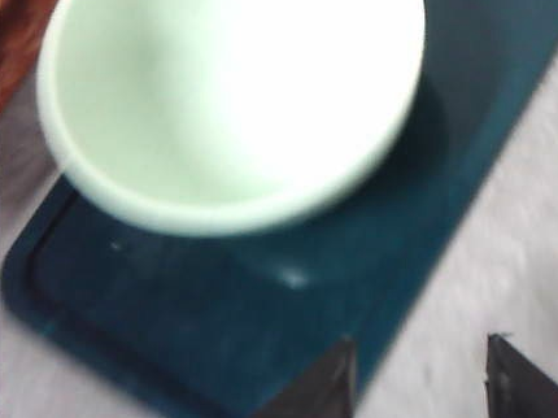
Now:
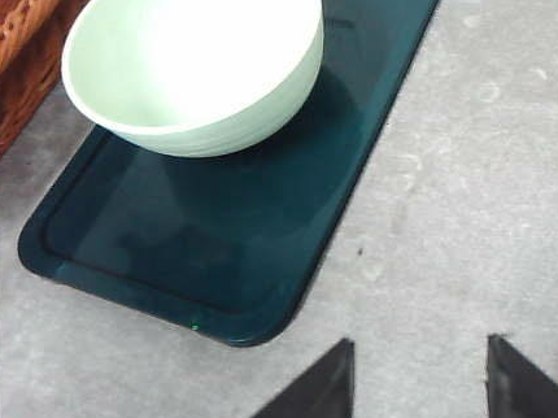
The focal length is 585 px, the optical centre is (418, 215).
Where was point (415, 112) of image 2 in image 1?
[529, 174]
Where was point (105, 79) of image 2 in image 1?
[109, 85]
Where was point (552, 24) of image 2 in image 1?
out of view
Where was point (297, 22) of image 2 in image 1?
[384, 30]
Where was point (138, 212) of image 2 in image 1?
[149, 256]
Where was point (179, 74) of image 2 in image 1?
[215, 65]
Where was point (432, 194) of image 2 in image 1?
[536, 310]
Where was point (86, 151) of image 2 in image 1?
hidden
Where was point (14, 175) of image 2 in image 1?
[2, 165]
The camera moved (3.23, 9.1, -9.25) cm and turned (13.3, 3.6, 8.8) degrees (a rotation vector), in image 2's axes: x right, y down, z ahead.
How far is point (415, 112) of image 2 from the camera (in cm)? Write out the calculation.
In image 1: (529, 174)
Lens distortion: small
Corrected for the turn = (529, 174) rotated by (-13.3, -3.6, -8.8) degrees = (495, 296)
Parallax in y = 296 − 112 = 184 px
Pixels from centre = 296 − 215 = 81 px
Depth = (focal length × move down − pixels from centre × move ahead) / parallax = (585 × 9.1 − 81 × (-9.25)) / 184 = (5323.5 − (-749.25)) / 184 = 6072.75 / 184 = 33.0 cm
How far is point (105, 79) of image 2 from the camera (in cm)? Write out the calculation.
In image 1: (109, 85)
Lens distortion: small
Corrected for the turn = (109, 85) rotated by (-13.3, -3.6, -8.8) degrees = (59, 273)
Parallax in y = 273 − 79 = 194 px
Pixels from centre = 273 − 215 = 58 px
Depth = (focal length × move down − pixels from centre × move ahead) / parallax = (585 × 9.1 − 58 × (-9.25)) / 194 = (5323.5 − (-536.5)) / 194 = 5860 / 194 = 30.2 cm
